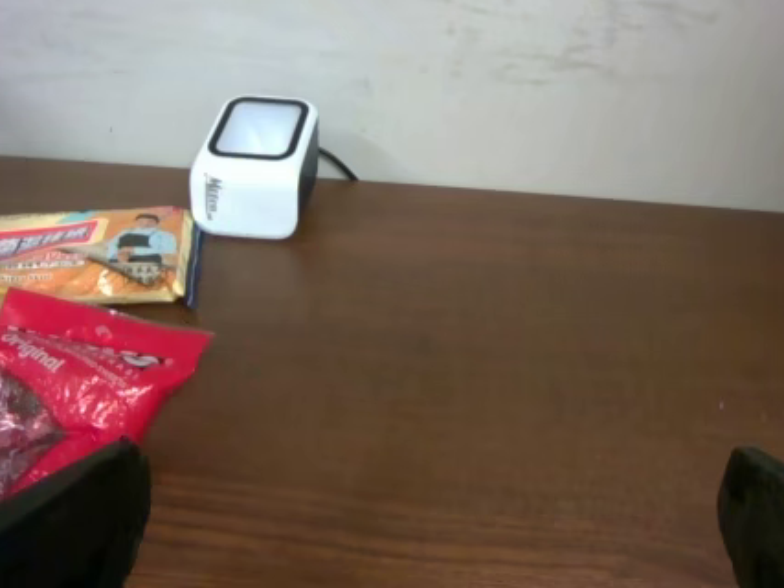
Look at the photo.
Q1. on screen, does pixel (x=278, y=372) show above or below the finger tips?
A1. Above.

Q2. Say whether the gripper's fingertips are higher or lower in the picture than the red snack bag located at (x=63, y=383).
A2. Lower.

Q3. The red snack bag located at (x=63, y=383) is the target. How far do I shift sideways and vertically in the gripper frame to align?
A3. Left 17.6cm / down 10.1cm.

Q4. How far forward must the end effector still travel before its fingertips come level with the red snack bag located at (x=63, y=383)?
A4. 15.7cm.

